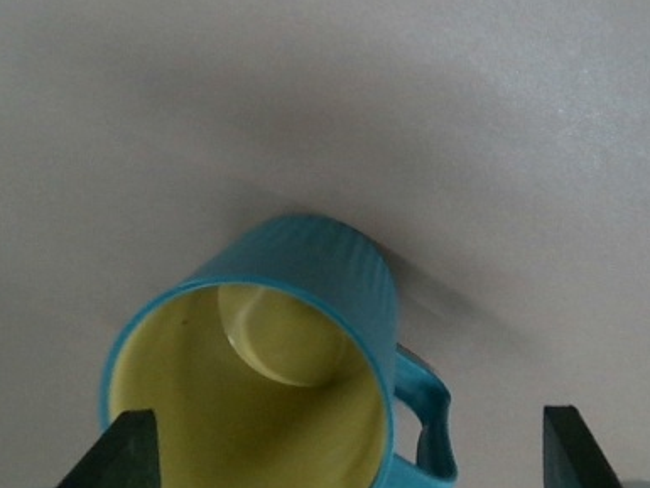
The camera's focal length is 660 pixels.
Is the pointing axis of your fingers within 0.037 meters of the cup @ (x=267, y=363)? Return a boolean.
False

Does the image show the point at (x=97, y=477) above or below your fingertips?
Below.

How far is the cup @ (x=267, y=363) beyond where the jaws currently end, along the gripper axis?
~4 inches.

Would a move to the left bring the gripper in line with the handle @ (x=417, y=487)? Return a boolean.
False

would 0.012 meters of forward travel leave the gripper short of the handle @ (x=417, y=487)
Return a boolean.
True

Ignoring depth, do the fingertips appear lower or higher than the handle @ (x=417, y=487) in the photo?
Higher.

